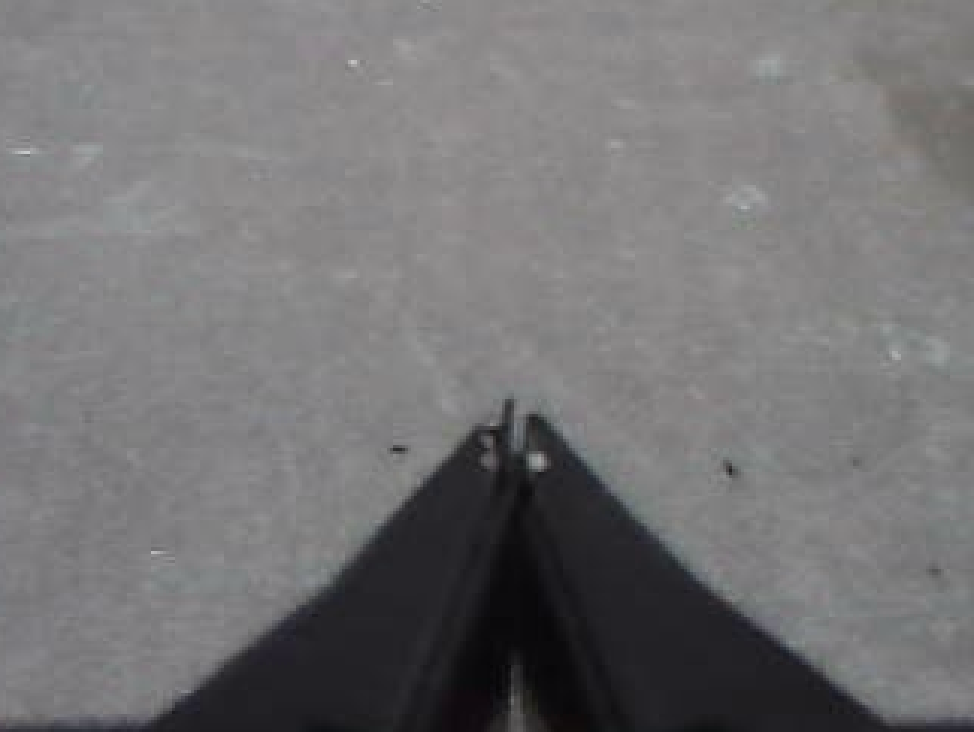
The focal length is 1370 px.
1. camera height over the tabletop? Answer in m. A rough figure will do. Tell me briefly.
It's 0.21 meters up.
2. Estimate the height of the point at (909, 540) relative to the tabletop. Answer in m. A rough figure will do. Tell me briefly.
It's 0.00 meters up.
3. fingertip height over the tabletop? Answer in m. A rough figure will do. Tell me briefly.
I'd estimate 0.12 meters.
